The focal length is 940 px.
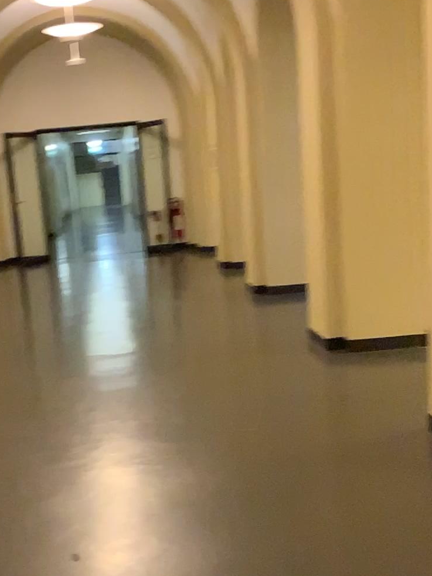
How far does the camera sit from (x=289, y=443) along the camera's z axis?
14.9 feet

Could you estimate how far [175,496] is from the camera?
13.0 ft

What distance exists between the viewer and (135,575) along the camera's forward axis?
3.19m

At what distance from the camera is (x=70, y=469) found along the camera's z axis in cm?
439
